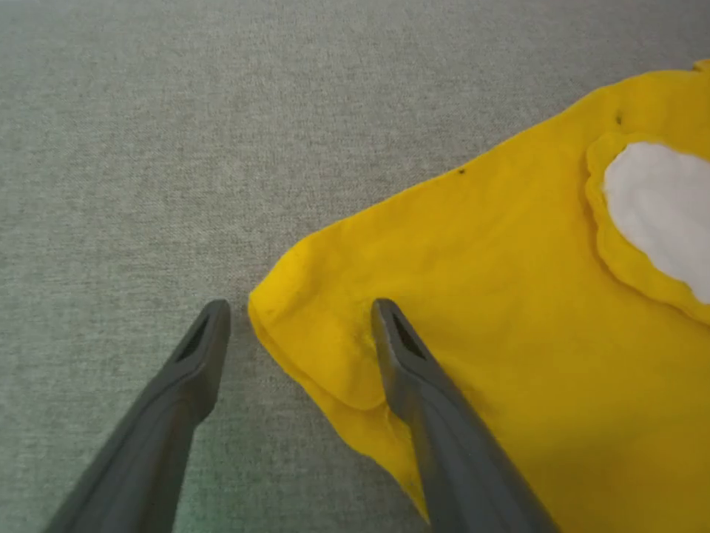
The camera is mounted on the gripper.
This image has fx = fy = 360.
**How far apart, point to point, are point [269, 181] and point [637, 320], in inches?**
roughly 4.8 inches

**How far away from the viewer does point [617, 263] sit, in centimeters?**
The depth is 11.7 centimeters.

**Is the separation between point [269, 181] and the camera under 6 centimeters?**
No.

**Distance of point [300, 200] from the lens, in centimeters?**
It's 12.6 centimeters away.

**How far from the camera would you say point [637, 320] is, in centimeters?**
Roughly 11.3 centimeters.

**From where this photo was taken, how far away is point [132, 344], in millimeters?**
Point [132, 344] sits about 101 millimeters away.

